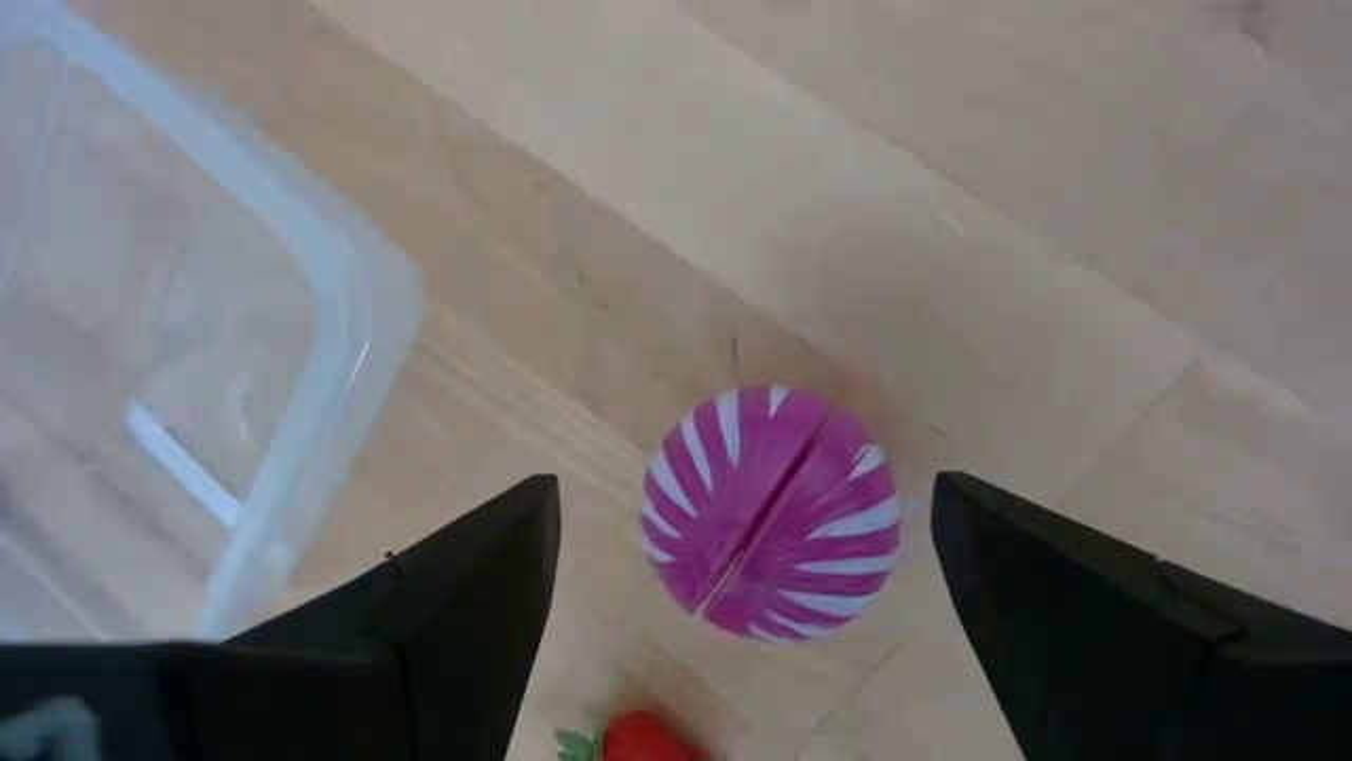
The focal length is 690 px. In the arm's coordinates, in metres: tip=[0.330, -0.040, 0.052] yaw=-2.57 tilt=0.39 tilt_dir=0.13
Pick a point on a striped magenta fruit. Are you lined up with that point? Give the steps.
Striped magenta fruit: pixel (772, 514)
Going straight down, the gripper lands at: (775, 460)
Error right in the image ≈ 0.000 m
Error up in the image ≈ -0.011 m
Image right, in the arm's axes = (cos(yaw), sin(yaw)) = (cos(-2.57), sin(-2.57)) = (-0.841, -0.541)
Image up, in the arm's axes = (-sin(yaw), cos(yaw)) = (0.541, -0.841)
Move = error right · image right + error up · image up = 0.000 · (-0.841, -0.541) + (-0.011) · (0.541, -0.841) = (-0.006, 0.009) m
Goal = tip + move = (0.330, -0.040) + (-0.006, 0.009) = (0.324, -0.031) m
Length of the move = √((-0.006)² + 0.009²) = 0.011 m
Lined up (within 0.02 m)? 0.011 < 0.02, so yes
